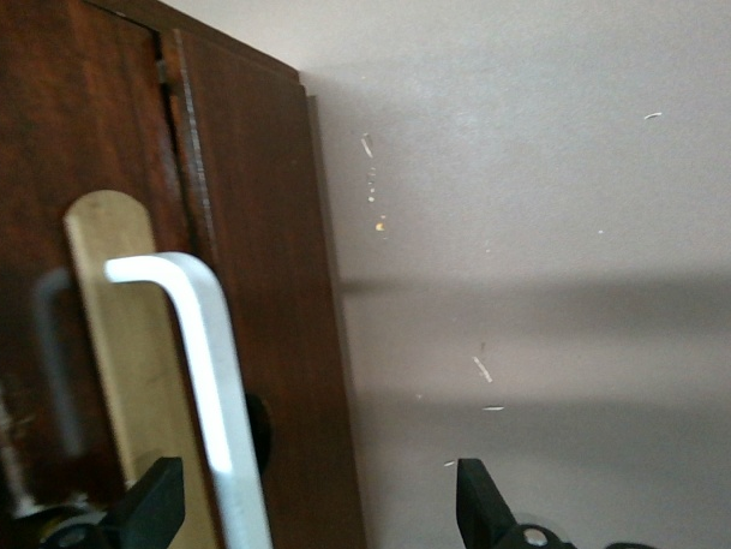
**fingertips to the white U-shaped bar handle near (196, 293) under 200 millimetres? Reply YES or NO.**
YES

